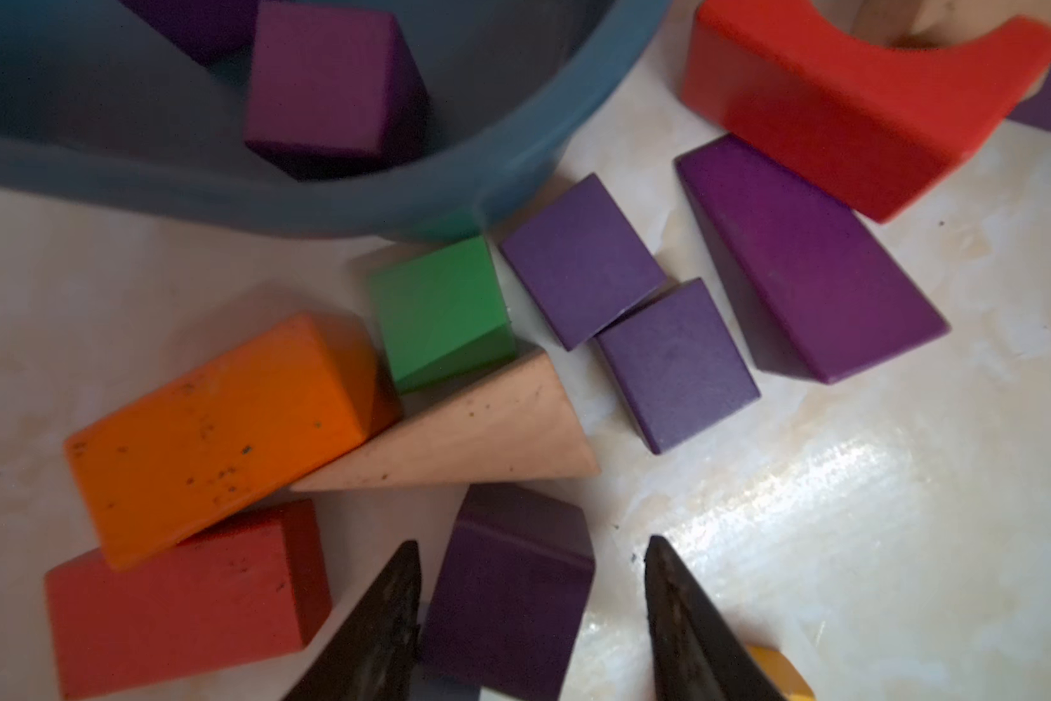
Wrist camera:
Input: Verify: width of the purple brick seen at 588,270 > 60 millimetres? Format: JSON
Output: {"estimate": false}
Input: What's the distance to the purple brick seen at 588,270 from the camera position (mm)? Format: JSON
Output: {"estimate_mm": 101}
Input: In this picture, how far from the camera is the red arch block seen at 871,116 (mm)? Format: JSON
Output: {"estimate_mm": 80}
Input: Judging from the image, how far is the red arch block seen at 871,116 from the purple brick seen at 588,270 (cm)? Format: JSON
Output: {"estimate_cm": 6.0}
